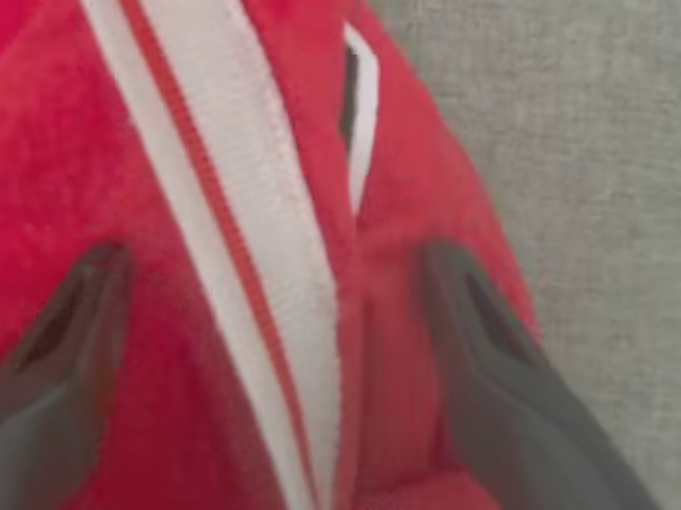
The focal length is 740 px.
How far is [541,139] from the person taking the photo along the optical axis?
0.14 meters

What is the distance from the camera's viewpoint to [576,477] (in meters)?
0.07

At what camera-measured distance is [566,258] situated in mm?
142

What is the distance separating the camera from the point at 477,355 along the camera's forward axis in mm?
83

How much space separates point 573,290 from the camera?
14.2 cm

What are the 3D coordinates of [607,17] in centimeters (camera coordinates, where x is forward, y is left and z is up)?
(14.5, -5.3, 4.7)

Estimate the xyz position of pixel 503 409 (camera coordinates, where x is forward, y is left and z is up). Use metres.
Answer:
(0.077, -0.016, -0.016)

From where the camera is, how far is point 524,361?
0.08m

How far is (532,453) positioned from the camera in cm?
7.3

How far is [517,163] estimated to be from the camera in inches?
5.61

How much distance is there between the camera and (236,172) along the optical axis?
0.09m
